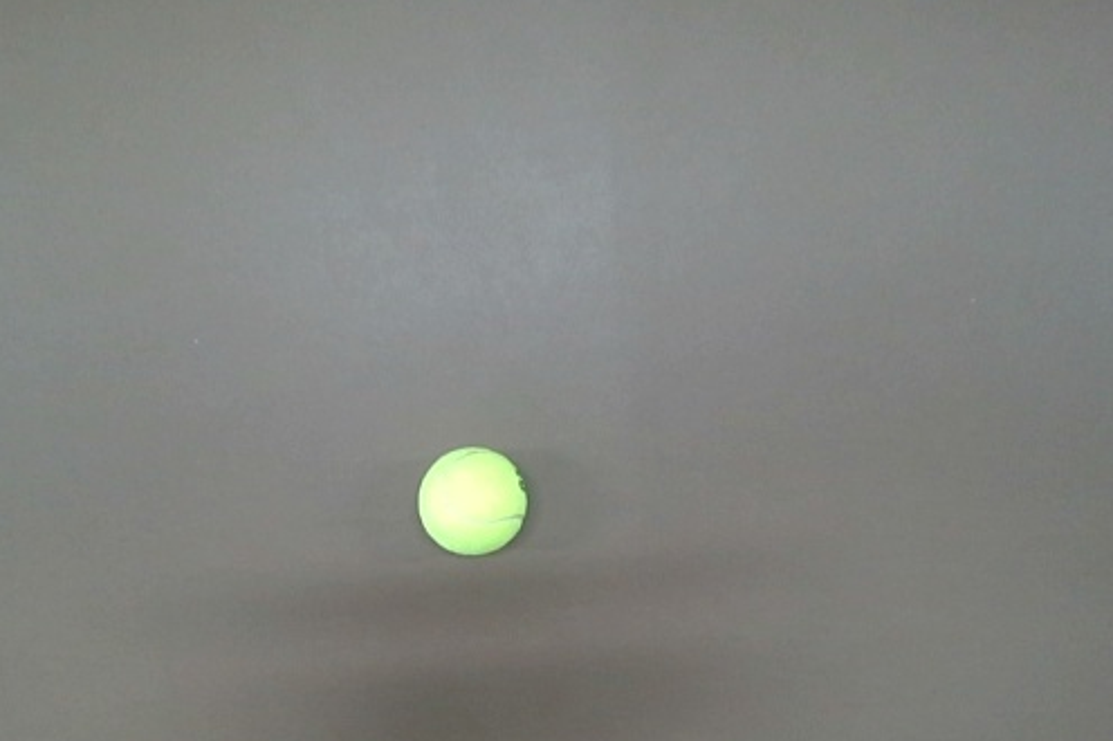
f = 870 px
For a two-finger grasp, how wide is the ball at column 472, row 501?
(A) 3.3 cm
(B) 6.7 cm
(B)
